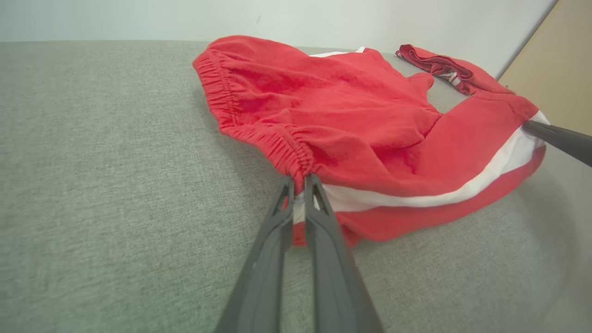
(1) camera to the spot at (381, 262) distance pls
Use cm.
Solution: 14.5 centimetres or so.
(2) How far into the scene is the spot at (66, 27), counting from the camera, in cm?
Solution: About 36.9 centimetres.
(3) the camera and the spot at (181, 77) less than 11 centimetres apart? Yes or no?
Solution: no
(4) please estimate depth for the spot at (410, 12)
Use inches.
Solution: Its depth is about 25.2 inches.
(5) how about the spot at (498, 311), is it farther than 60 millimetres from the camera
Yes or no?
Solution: yes
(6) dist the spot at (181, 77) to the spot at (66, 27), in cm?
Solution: They're about 37.1 centimetres apart.
